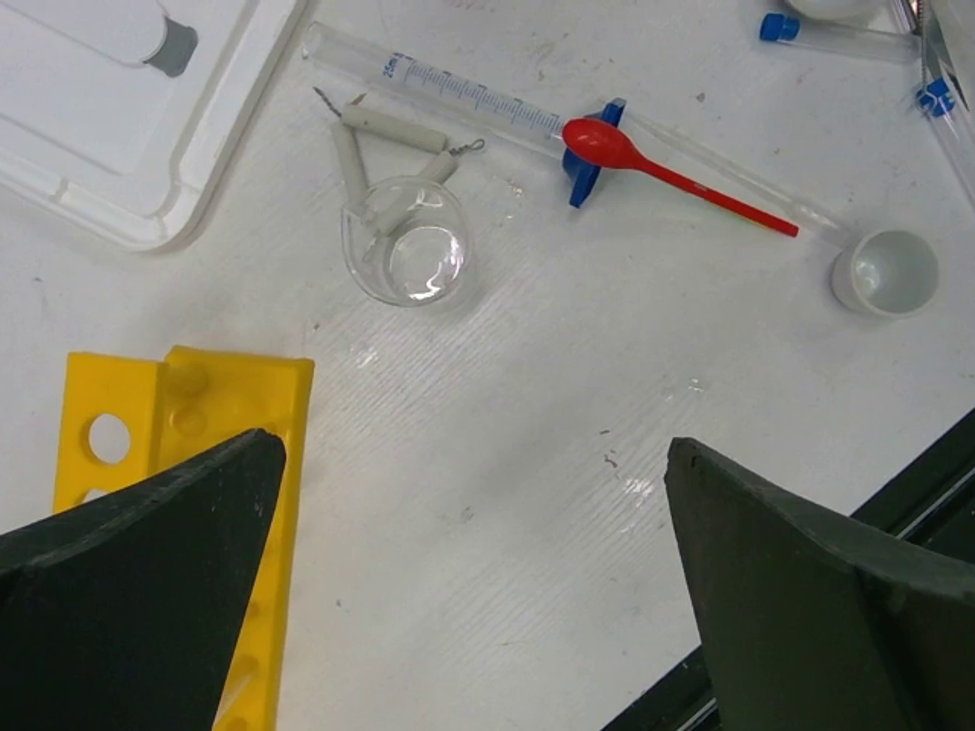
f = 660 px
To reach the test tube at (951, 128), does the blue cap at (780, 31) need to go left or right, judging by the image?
right

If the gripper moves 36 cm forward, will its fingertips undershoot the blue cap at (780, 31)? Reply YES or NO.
NO

